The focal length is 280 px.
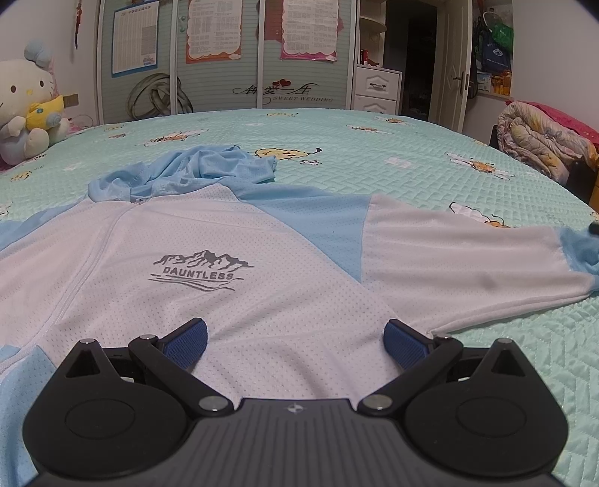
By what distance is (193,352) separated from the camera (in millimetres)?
111

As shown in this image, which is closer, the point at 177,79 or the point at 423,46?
the point at 177,79

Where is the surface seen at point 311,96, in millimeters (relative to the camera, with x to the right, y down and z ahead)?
(118, -1146, 1811)

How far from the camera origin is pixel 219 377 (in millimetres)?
109

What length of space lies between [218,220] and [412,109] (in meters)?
4.161

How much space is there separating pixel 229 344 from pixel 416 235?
0.167 m

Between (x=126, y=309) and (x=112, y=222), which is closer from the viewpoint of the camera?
(x=126, y=309)

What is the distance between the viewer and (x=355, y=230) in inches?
8.54

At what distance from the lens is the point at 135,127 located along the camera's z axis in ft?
2.672

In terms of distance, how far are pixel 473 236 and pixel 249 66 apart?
2.026 meters

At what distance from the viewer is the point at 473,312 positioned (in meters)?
0.141

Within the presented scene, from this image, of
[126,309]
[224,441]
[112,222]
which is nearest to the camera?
[224,441]

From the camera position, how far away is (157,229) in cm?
21.1

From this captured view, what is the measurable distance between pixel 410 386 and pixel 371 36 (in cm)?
275.6

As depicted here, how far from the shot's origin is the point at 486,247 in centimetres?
20.0

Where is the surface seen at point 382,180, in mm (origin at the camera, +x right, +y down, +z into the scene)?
(116, -98, 352)

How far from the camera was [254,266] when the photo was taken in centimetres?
17.8

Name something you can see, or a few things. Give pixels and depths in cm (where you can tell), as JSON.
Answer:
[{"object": "wardrobe", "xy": [215, 84], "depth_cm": 171.9}, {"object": "mint quilted bedspread", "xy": [374, 150], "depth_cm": 49.3}, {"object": "plush cat", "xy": [26, 101]}]
